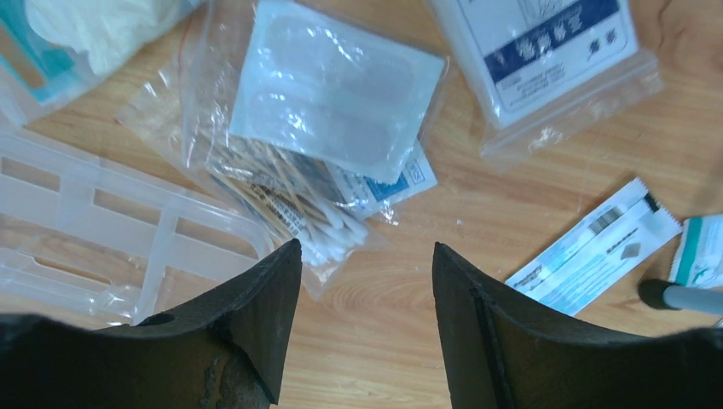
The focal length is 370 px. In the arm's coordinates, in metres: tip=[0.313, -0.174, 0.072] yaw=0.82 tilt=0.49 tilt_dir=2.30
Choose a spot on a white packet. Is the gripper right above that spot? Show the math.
White packet: pixel (621, 233)
Where the gripper would land: (359, 196)
Gap right in the picture ~ 0.161 m
Gap up in the picture ~ -0.026 m
Picture right, in the arm's axes = (cos(yaw), sin(yaw)) = (cos(0.82), sin(0.82)) = (0.682, 0.731)
Picture up, in the arm's axes = (-sin(yaw), cos(yaw)) = (-0.731, 0.682)
Move = gap right * picture right + gap up * picture up = 0.161 * (0.682, 0.731) + (-0.026) * (-0.731, 0.682) = (0.129, 0.100) m
Target = tip + move = (0.313, -0.174) + (0.129, 0.100) = (0.442, -0.074) m
Length of the move = sqrt(0.129**2 + 0.100**2) = 0.163 m
Lined up (within 0.02 m)? 0.163 >= 0.02, so no
